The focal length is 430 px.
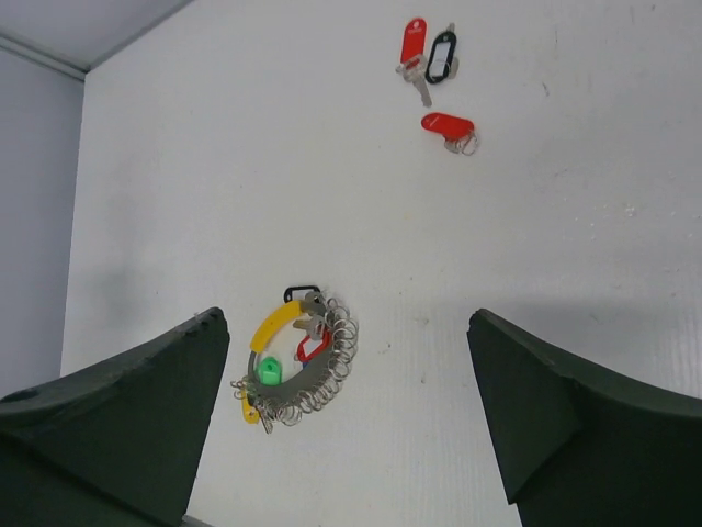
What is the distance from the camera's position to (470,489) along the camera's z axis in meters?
0.33

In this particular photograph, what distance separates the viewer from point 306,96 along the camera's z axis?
0.47 metres

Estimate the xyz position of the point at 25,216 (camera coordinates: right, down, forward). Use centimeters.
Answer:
(-59.3, -9.0, 76.6)

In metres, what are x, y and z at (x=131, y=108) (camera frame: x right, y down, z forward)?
(-0.364, -0.260, 0.695)

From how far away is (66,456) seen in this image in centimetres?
6.5

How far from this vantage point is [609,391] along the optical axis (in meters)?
0.08

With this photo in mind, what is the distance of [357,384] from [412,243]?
0.14 m

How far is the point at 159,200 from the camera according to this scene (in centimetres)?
61.7

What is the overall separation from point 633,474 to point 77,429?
87 millimetres

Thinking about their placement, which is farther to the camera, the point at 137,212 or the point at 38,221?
the point at 38,221

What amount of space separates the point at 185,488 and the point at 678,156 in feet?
1.08

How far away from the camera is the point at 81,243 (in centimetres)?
74.8

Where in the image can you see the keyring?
(273, 324)

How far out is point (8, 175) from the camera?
748mm

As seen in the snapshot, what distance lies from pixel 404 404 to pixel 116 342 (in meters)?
0.49

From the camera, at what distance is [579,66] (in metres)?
0.31

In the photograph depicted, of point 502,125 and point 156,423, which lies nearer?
point 156,423

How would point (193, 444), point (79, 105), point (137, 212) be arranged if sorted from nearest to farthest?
point (193, 444)
point (137, 212)
point (79, 105)
